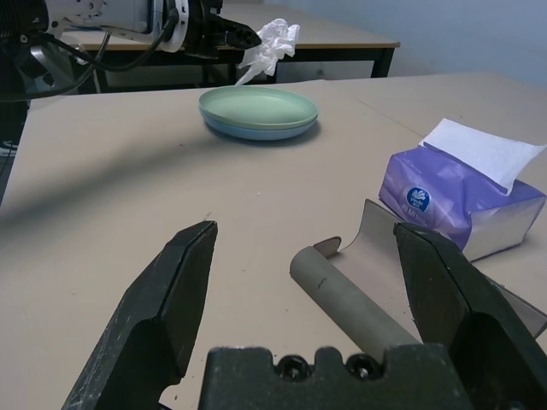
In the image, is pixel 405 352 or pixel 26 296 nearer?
pixel 405 352

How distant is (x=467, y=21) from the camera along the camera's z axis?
56.97 inches

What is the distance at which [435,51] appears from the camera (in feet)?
5.285

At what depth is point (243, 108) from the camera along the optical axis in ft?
1.802

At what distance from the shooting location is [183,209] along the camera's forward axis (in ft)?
1.108

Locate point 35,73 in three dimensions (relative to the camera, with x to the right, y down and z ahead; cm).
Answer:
(-19.9, -11.0, 27.8)

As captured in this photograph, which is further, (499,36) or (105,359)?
(499,36)

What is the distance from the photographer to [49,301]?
23.5 centimetres

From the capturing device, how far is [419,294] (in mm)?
99

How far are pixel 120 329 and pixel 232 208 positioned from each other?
278 millimetres

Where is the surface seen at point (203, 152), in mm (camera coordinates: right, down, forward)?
(-89, -67, 440)

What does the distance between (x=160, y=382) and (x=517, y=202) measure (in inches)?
13.00

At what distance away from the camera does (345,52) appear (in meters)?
1.246

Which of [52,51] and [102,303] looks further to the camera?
[52,51]

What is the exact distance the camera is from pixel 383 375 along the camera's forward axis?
2.25 inches

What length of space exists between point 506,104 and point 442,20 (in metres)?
1.045

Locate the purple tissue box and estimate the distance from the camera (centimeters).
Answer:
(465, 201), 30.0 centimeters

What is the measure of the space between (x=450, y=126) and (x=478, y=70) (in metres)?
1.382
